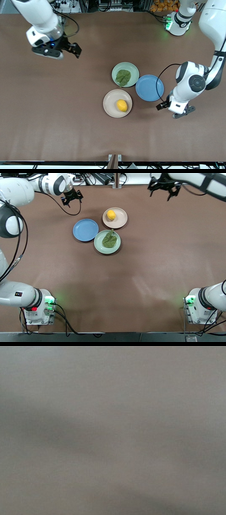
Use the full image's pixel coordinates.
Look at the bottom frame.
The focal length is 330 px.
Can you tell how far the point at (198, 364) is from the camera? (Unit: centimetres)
26.4 centimeters or so.
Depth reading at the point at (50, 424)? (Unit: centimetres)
Somewhere near 27.8 centimeters.
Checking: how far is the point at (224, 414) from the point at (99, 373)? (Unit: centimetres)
Roughly 11.0 centimeters.
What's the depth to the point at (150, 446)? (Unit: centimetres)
Around 27.7 centimeters.
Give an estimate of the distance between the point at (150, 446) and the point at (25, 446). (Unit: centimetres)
It comes to 10.3 centimeters.
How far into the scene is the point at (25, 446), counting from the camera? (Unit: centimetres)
Approximately 28.1 centimeters.
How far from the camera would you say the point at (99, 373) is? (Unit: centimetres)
Somewhere near 26.9 centimeters.
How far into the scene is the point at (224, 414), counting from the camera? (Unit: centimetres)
Somewhere near 26.9 centimeters.
